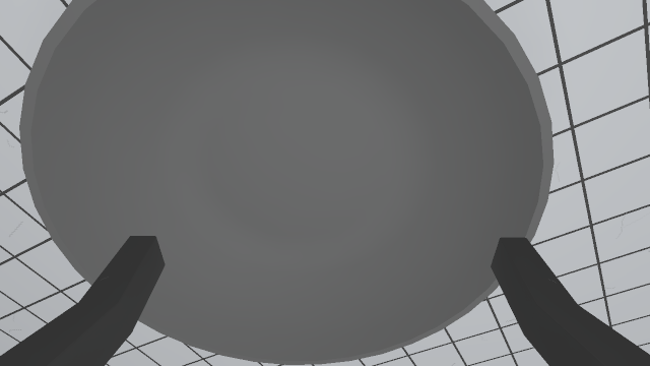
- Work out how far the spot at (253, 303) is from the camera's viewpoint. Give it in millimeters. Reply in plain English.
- In this image, the depth of the spot at (253, 303) is roughly 175 millimeters.
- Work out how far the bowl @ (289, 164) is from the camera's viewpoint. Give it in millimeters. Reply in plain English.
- In this image, the depth of the bowl @ (289, 164) is roughly 152 millimeters.
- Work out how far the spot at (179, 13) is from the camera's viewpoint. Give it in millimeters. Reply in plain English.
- In this image, the depth of the spot at (179, 13) is roughly 107 millimeters.
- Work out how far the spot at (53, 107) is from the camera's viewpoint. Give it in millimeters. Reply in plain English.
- In this image, the depth of the spot at (53, 107) is roughly 109 millimeters.
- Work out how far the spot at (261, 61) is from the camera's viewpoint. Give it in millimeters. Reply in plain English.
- In this image, the depth of the spot at (261, 61) is roughly 130 millimeters.
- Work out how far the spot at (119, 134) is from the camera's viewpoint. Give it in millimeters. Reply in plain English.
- In this image, the depth of the spot at (119, 134) is roughly 131 millimeters.
